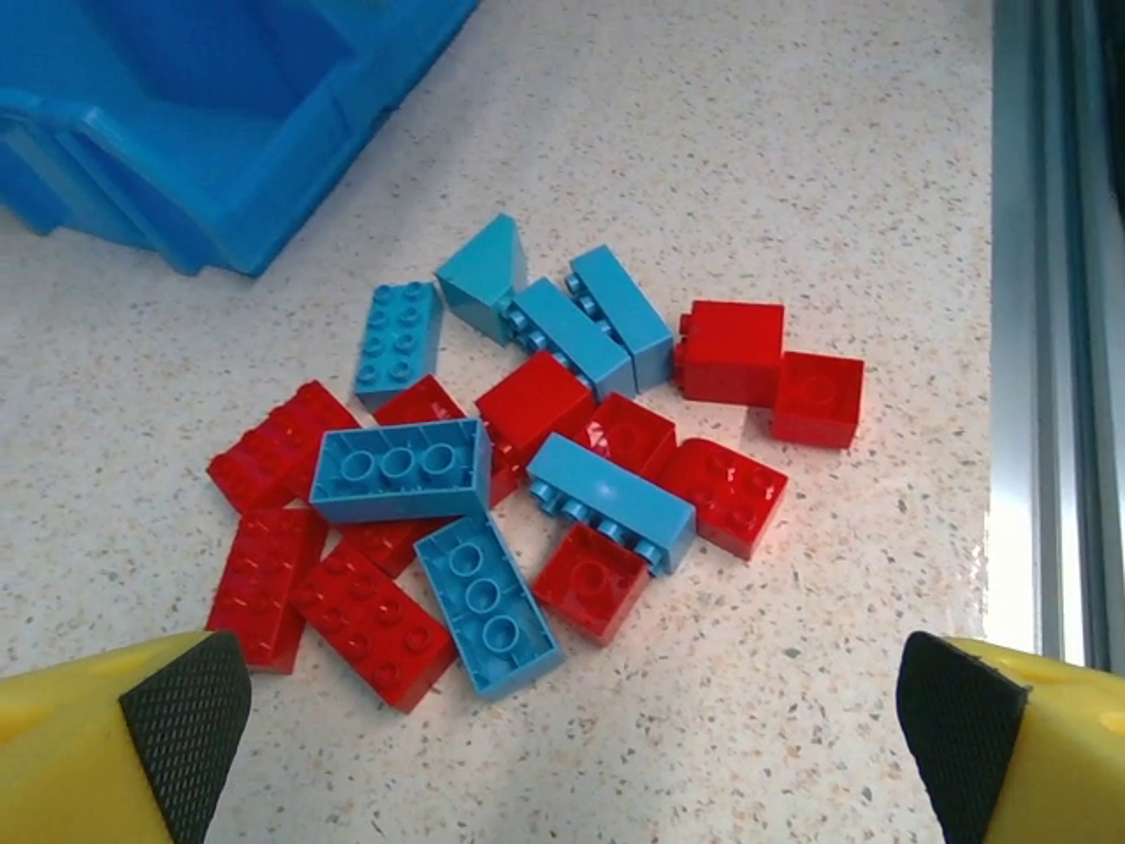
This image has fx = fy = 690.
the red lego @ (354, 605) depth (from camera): 26.0 cm
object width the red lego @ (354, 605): 3.1 cm
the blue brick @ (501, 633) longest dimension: 6.6 cm
